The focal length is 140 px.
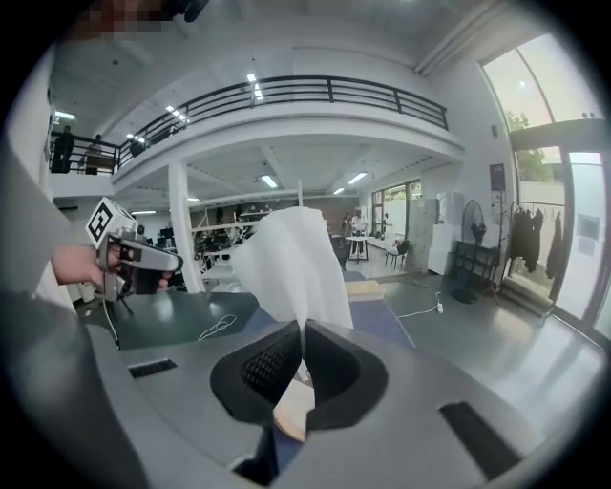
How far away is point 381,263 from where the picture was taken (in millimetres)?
4108

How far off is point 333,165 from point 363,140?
177.2cm

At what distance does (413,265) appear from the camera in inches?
128.38

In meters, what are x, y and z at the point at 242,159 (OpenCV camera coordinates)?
(-1.385, -1.955, 2.768)

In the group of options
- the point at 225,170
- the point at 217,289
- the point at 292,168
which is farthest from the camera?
the point at 292,168

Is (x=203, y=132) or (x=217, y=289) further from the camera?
(x=217, y=289)

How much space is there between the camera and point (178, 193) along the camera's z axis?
1797 millimetres

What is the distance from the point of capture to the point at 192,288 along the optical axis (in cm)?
213.2

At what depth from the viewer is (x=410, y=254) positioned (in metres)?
3.433

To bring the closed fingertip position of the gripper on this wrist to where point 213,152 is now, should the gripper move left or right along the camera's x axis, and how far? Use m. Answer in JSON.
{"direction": "left", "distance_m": 1.422}

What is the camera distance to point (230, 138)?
5.370ft

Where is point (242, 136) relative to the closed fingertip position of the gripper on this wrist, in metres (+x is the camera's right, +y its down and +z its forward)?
(-0.889, -1.637, 1.535)

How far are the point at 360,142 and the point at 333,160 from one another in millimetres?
1430

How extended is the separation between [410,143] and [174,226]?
4.157 m

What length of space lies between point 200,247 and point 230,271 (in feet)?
2.214

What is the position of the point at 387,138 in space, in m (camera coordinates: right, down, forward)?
(1.261, -1.688, 1.718)

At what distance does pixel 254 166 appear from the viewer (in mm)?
3205

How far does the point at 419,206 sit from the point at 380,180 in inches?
98.89

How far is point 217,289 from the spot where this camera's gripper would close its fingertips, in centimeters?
313.0

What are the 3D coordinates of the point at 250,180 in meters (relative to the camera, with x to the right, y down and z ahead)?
(-1.716, -2.128, 4.120)

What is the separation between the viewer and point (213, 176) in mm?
3267

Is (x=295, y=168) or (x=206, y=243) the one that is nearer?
(x=206, y=243)

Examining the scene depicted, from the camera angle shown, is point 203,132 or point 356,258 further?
point 356,258

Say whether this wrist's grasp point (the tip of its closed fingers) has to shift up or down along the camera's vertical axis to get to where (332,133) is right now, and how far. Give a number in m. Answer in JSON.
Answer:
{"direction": "up", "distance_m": 1.663}

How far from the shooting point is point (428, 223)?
8.918ft

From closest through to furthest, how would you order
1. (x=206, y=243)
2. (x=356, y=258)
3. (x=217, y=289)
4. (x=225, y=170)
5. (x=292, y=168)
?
(x=206, y=243) < (x=217, y=289) < (x=225, y=170) < (x=292, y=168) < (x=356, y=258)

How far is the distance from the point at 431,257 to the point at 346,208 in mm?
3301
